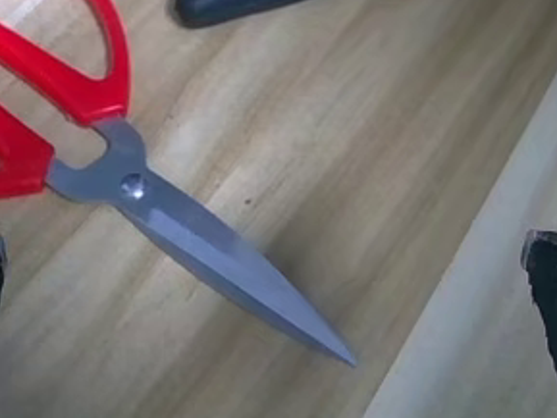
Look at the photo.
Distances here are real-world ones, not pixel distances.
Q1. What is the distance between the spot at pixel x=168, y=320 and the spot at pixel x=145, y=104, measured point to point? Reply in plain English.
A1. Between the spot at pixel x=168, y=320 and the spot at pixel x=145, y=104, the distance is 6.3cm.

Q2. In this image, is the spot at pixel x=218, y=214 over 10cm away from the camera?
A2. yes

Q3. Estimate the real-world distance between the spot at pixel x=78, y=230 and the spot at pixel x=218, y=214. Reply in plain English.
A3. The distance from the spot at pixel x=78, y=230 to the spot at pixel x=218, y=214 is 3.7cm.

Q4. What depth does the camera see the spot at pixel x=197, y=153 at? Reply in plain English.
A4. The camera sees the spot at pixel x=197, y=153 at a depth of 20.6cm.

Q5. Checking: how far is the spot at pixel x=78, y=230 from my camera right now? Reply in plain English.
A5. Relative to the camera, the spot at pixel x=78, y=230 sits at a depth of 19.2cm.

